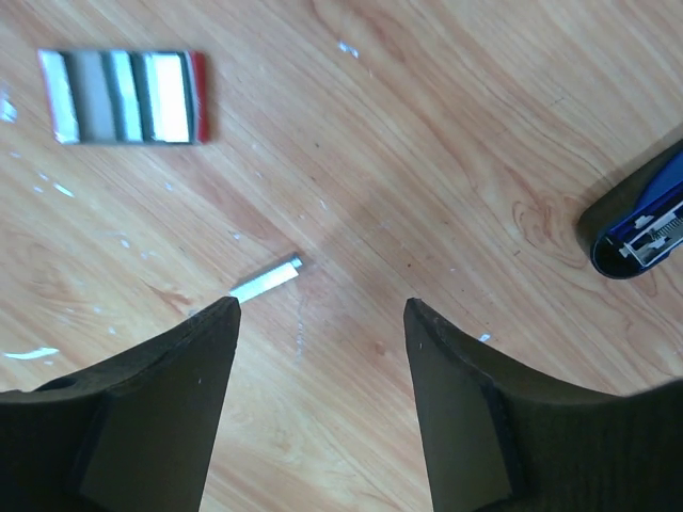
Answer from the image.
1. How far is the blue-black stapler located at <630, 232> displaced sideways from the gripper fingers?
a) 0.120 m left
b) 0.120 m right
b) 0.120 m right
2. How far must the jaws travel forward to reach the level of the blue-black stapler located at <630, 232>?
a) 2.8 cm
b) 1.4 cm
a) 2.8 cm
